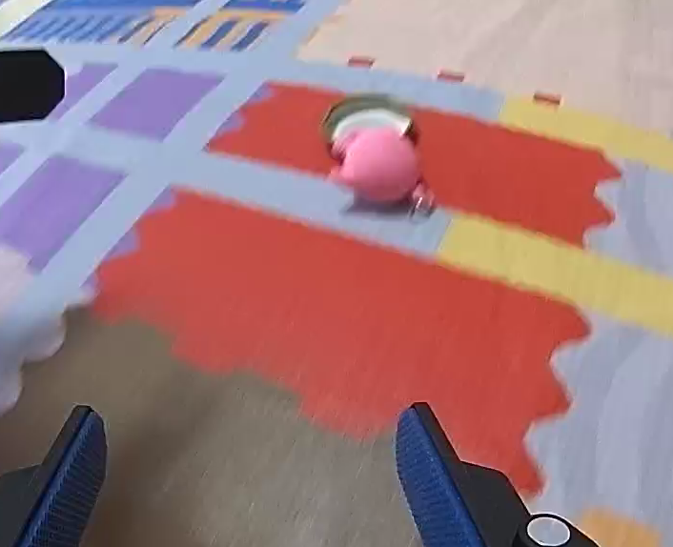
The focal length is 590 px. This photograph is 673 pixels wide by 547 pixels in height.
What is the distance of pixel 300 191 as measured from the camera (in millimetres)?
244

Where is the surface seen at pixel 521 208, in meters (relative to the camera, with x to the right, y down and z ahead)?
(0.073, -0.025, 0.222)

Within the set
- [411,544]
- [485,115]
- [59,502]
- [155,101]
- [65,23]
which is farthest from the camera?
[65,23]

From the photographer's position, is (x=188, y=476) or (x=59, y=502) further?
(x=188, y=476)

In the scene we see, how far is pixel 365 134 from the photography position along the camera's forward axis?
8.90 inches

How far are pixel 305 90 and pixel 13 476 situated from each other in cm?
24.9

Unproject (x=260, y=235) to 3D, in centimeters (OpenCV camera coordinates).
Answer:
(-3.0, -1.5, 22.9)

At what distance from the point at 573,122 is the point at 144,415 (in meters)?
0.222

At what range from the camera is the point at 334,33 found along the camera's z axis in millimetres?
329

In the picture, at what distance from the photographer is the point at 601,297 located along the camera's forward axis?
0.625 ft

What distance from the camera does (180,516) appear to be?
0.525ft

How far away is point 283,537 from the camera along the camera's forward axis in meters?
0.153

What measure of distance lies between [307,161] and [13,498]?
200mm

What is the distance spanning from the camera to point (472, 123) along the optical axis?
25.9 centimetres

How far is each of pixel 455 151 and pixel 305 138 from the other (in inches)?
2.70

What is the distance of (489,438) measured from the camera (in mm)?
165

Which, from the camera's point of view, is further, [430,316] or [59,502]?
[430,316]

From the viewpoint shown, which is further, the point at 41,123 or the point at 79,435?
the point at 41,123

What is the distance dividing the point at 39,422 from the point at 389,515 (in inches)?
4.92

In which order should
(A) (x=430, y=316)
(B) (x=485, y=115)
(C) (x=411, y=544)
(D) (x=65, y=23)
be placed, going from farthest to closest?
1. (D) (x=65, y=23)
2. (B) (x=485, y=115)
3. (A) (x=430, y=316)
4. (C) (x=411, y=544)

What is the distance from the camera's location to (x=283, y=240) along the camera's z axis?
0.741 ft

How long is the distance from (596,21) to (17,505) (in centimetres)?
37.0

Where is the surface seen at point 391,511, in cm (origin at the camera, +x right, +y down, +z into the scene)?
(1.7, 6.6, 15.5)
